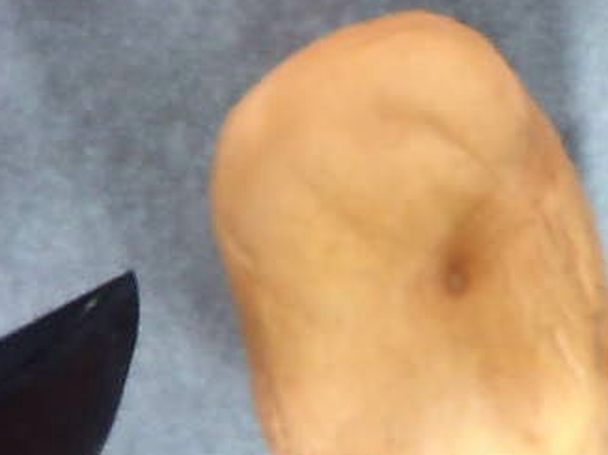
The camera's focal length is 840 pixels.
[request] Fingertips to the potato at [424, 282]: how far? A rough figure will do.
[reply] 1 inch.
